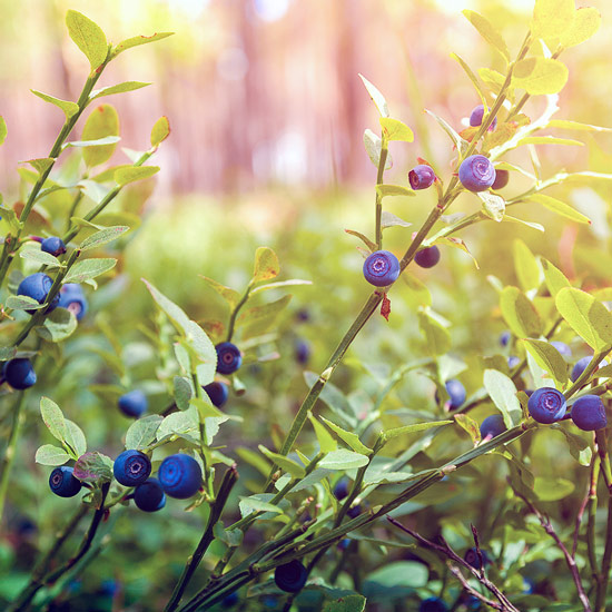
Prompt: Give me the depth of pixel [530, 47]. Report lengths in centimeters. Tell me briefly.
Response: 17.9cm or so.

Prompt: please estimate depth for the green leaf at [559, 207]
Report lengths in centimeters. Tell me briefly.
Response: I'd estimate 18.1cm.

Prompt: Let me know the depth of the ripe blueberry at [179, 475]. Report lengths in centimeters. Tell me briefly.
Response: Estimated at 17.2cm.

